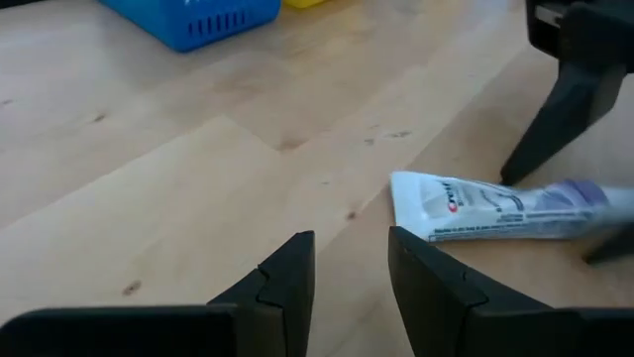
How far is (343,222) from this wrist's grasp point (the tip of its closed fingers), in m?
0.024

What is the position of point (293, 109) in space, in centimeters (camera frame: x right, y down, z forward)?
(-1.5, -4.1, 18.2)

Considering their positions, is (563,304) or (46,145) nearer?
(563,304)

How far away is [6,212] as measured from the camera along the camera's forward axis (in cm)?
12.4

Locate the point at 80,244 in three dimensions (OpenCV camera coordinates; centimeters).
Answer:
(-8.9, 2.3, 11.8)

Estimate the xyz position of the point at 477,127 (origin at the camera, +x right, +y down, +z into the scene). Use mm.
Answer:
(91, -32, 184)

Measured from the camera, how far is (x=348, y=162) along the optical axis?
0.157m

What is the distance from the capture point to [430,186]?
139mm

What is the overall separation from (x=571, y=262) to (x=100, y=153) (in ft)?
0.691

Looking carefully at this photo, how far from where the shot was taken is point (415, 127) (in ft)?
0.589

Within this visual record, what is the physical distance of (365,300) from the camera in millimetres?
113

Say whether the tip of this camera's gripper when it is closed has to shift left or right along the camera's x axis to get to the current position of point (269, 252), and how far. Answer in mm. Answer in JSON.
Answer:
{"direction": "left", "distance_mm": 29}

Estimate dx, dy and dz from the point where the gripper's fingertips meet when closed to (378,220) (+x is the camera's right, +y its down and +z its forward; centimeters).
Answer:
(1.5, -0.3, 2.6)

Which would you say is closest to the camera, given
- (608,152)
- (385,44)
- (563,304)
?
(563,304)

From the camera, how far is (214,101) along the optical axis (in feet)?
0.593

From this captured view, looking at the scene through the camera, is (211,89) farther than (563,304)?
Yes

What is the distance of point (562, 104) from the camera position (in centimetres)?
14.2

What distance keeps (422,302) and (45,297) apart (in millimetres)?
119

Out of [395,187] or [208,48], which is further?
[208,48]

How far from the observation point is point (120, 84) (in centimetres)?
18.4

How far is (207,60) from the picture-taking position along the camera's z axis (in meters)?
0.209

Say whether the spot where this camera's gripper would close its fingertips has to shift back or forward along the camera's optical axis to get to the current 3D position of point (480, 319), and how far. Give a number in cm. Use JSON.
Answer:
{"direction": "back", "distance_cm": 5.5}

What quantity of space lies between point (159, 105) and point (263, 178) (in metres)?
0.079

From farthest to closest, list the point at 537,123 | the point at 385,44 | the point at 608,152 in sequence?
the point at 385,44, the point at 608,152, the point at 537,123

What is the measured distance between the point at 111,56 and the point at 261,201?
0.156 m

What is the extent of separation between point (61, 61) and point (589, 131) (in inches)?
12.73

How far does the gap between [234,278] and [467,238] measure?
0.093 meters
